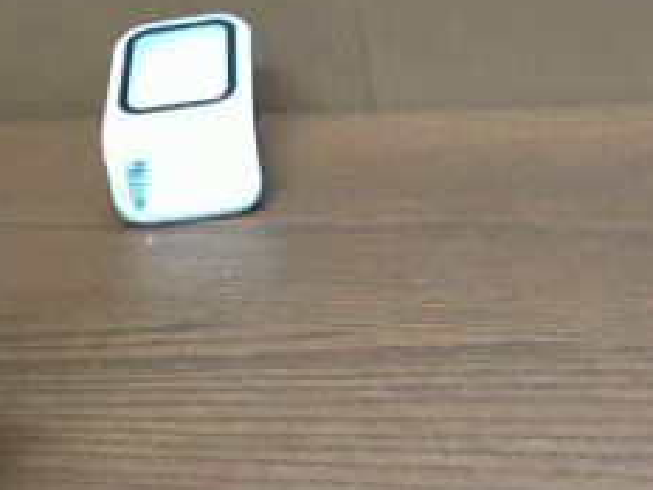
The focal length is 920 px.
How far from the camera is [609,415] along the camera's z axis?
1.198ft

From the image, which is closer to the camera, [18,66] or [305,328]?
[305,328]

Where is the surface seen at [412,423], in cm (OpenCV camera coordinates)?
(3.3, 7.0, 37.5)

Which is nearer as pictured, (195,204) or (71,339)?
(71,339)

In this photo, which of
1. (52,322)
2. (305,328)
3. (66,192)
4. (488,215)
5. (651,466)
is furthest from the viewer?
(66,192)

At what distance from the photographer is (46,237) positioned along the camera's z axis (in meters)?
0.549

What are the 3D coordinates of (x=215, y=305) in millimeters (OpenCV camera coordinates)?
(-57, 30, 463)

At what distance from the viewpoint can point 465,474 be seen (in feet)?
1.144

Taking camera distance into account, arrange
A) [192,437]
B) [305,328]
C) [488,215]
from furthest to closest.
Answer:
[488,215] → [305,328] → [192,437]

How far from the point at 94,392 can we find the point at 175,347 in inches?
1.71

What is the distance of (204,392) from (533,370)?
141mm

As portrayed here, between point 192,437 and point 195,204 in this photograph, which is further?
point 195,204

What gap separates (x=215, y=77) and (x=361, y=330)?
0.640 ft

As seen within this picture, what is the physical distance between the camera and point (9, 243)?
0.548 meters

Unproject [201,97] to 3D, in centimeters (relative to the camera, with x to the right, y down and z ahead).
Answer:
(-7.4, -8.7, 52.8)

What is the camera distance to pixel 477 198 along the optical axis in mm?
522

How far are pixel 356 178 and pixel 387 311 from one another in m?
0.142

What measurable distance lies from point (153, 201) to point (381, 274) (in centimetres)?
14.8

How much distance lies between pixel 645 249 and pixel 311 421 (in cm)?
19.1

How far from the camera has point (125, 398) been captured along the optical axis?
16.18 inches

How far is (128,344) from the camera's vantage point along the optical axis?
17.48 inches

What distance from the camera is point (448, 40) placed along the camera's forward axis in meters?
0.610

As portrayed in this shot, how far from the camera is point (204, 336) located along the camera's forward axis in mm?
443
